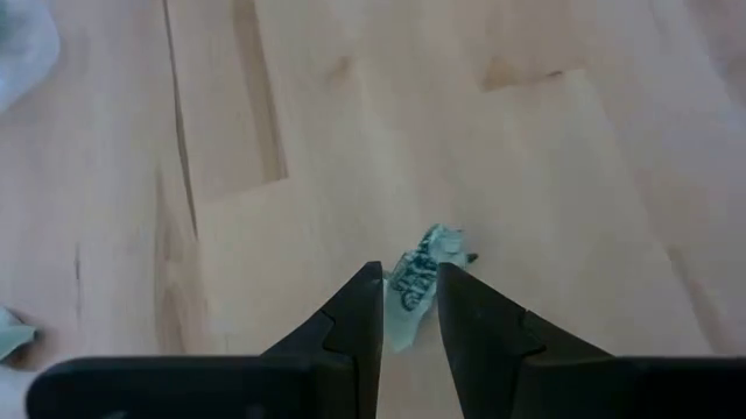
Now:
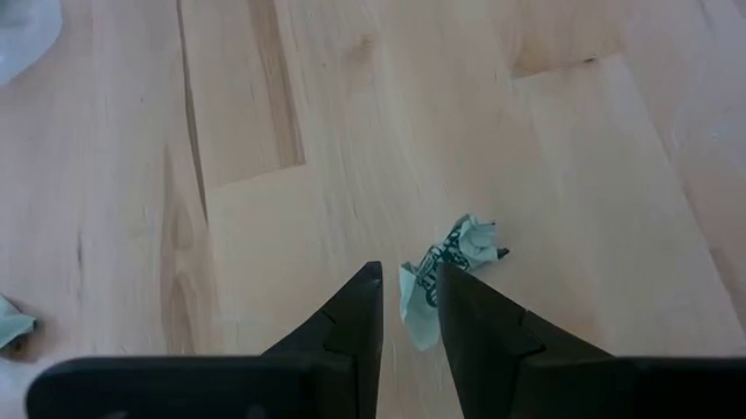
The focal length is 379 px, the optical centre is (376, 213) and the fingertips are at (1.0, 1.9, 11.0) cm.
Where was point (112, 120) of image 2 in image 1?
[107, 140]
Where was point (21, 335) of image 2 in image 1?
[22, 345]
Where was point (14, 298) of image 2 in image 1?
[16, 310]
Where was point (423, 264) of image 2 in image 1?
[396, 270]
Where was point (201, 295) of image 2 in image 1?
[192, 305]
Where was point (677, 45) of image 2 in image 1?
[636, 60]
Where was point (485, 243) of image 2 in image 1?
[454, 249]
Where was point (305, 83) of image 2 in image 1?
[289, 102]
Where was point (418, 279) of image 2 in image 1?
[392, 284]
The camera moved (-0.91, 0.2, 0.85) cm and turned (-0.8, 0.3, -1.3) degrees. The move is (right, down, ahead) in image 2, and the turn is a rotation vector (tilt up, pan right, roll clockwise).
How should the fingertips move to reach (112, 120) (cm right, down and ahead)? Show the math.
Match in image 1: (107, 140)
Lens distortion: small
Corrected for the turn = (107, 140) rotated by (0.8, -0.3, 1.3) degrees = (105, 128)
Parallax in y = 128 - 120 = 8 px, too small to triangulate
Depth by eye: about 16.3 cm
Right of the camera: about -11.5 cm
Down from the camera: about -4.1 cm
From the fingertips = (right, down, depth) - fingertips = (-11.5, -4.1, 16.3) - (1.0, 1.9, 11.0) = (-12.5, -6.0, 5.3) cm
Would closing now pinch that exact spot? no
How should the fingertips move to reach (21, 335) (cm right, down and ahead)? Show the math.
Match in image 1: (22, 345)
Lens distortion: small
Corrected for the turn = (22, 345) rotated by (0.8, -0.3, 1.3) degrees = (17, 332)
Parallax in x = 17 - 21 = -4 px, too small to triangulate
Depth by eye: about 14.8 cm
Right of the camera: about -14.0 cm
Down from the camera: about 4.9 cm
From the fingertips = (right, down, depth) - fingertips = (-14.0, 4.9, 14.8) - (1.0, 1.9, 11.0) = (-15.0, 3.0, 3.8) cm
Would closing now pinch that exact spot? no
